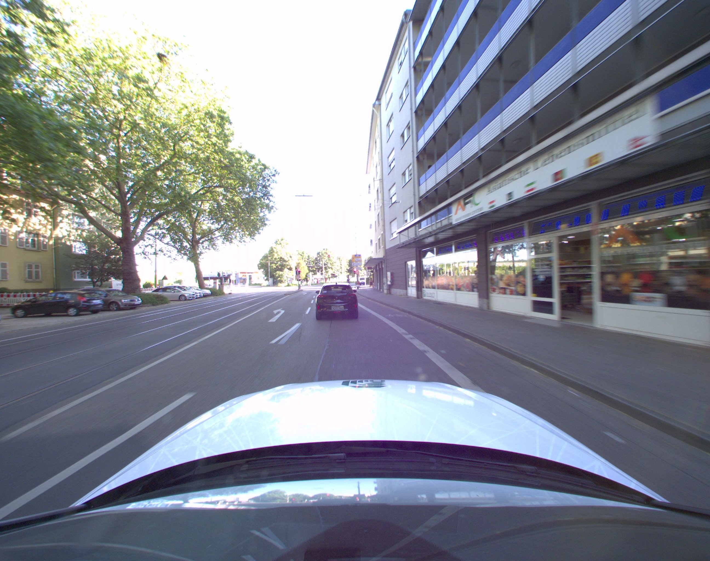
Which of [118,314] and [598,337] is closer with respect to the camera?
[598,337]

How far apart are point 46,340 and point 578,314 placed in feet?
53.0

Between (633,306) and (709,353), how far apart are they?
151cm

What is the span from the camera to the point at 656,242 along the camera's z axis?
5.70 m

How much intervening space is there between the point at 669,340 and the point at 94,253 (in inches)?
1600

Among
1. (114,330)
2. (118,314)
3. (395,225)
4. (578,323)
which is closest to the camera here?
(578,323)

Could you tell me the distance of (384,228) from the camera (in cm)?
2428

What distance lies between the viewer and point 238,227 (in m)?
39.5

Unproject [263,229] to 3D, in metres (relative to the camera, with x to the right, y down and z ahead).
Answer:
(-13.04, -6.54, 35.84)

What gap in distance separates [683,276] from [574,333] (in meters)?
1.98

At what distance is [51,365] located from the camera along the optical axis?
208 inches

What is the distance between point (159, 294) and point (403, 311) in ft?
72.1

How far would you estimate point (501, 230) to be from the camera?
9.56 meters

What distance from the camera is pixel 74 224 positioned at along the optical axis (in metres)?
29.6

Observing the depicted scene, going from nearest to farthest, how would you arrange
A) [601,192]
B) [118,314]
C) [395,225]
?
[601,192] < [118,314] < [395,225]

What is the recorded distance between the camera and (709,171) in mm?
4351

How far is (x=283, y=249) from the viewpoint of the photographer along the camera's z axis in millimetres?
79985

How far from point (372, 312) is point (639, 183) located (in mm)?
9277

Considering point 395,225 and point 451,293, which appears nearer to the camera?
point 451,293

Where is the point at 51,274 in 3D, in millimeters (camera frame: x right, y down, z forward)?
(-31237, -477, 26903)

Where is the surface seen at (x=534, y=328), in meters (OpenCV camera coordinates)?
(4.33, 1.23, 6.61)

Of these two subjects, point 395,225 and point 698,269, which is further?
point 395,225

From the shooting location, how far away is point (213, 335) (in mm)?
7895
